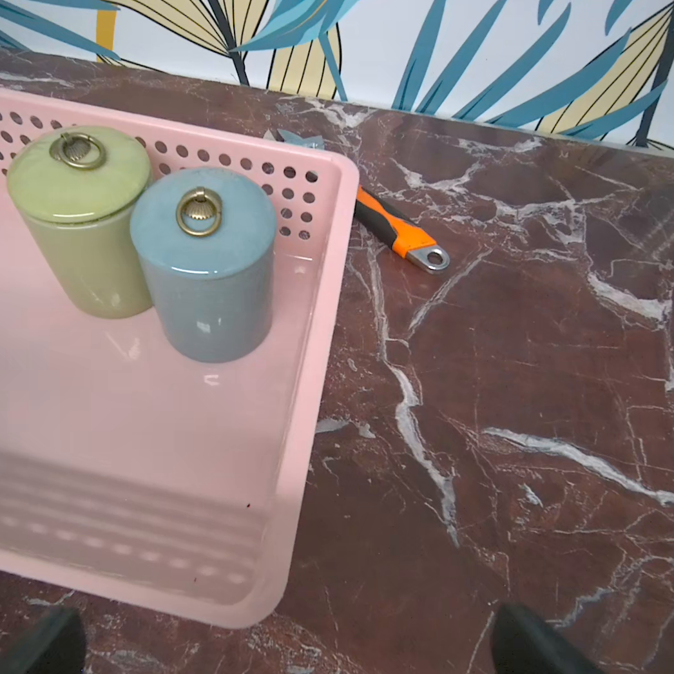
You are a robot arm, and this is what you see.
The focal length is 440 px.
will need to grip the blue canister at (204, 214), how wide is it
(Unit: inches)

2.8 in

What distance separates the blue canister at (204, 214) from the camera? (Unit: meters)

0.227 m

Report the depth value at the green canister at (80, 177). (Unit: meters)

0.236 m

